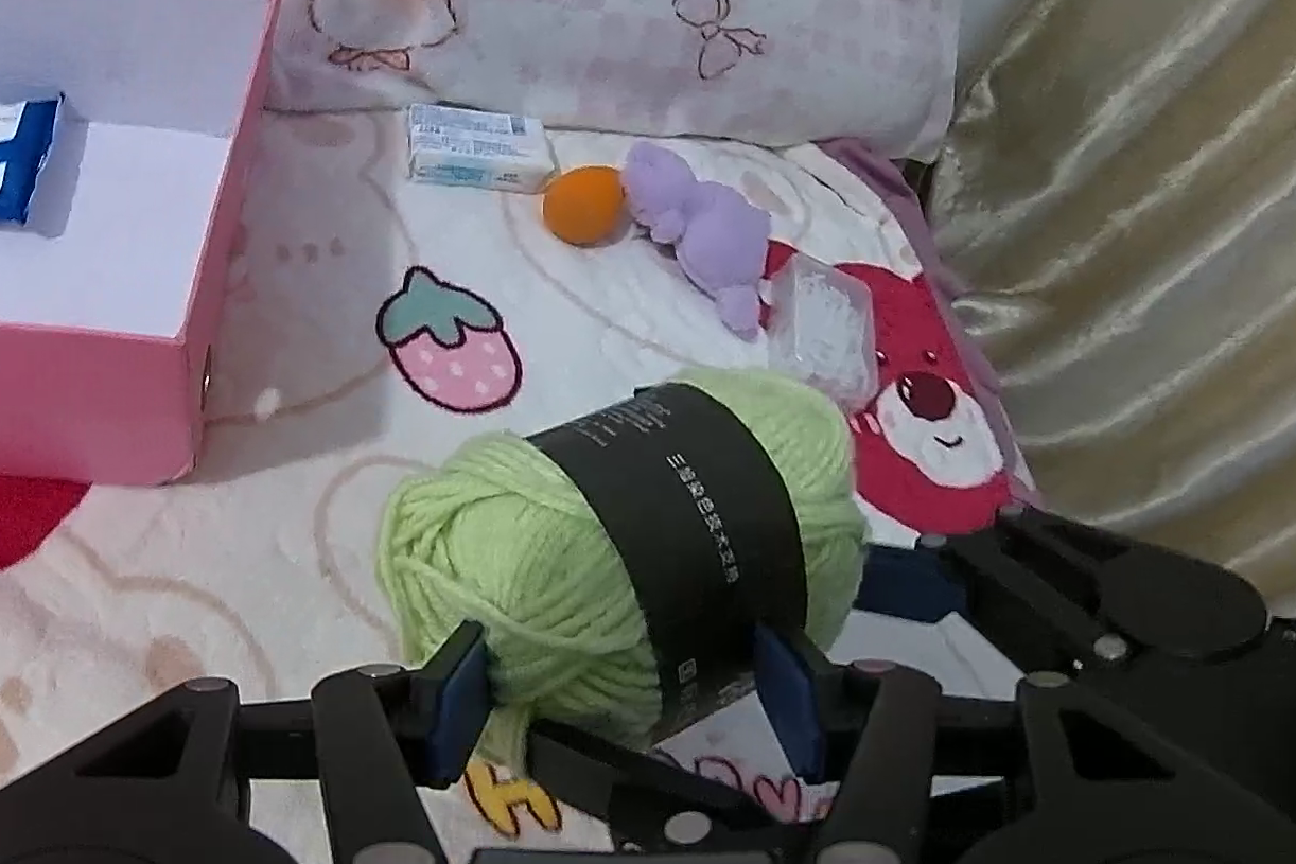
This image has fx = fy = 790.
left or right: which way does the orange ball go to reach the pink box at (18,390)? left
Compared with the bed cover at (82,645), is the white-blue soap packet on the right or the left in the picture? right
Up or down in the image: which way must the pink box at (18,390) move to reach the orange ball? up
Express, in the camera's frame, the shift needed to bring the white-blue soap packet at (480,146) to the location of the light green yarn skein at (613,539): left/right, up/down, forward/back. right 0.072 meters, down 0.177 meters, back 0.256 meters
